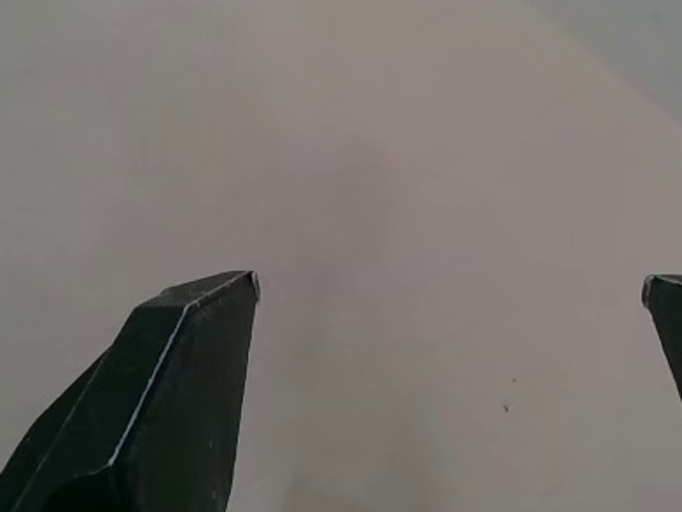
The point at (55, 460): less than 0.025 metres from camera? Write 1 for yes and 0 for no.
0
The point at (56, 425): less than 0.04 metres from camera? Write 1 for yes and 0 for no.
0
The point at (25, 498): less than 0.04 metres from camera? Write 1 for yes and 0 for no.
0
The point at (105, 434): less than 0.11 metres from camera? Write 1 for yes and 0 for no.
1
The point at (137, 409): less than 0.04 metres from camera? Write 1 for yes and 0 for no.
0
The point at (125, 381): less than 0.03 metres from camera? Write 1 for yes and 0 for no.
0
